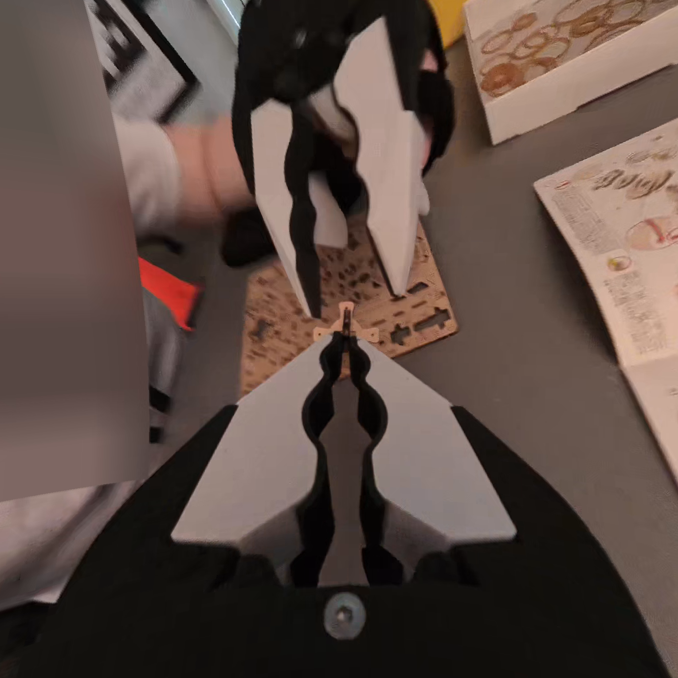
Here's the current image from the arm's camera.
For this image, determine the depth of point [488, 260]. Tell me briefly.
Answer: 23.7 cm from the camera.
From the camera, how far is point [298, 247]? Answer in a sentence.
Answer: Point [298, 247] sits about 15.8 cm away.
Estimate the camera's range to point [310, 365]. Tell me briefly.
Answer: 11.2 cm.
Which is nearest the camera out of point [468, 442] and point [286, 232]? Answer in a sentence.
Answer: That's point [468, 442].
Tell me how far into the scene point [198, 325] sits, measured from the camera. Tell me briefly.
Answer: Close to 39.7 cm.
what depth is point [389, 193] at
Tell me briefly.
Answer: Approximately 13.7 cm.
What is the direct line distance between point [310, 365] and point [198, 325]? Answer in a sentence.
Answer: They're about 32.1 cm apart.
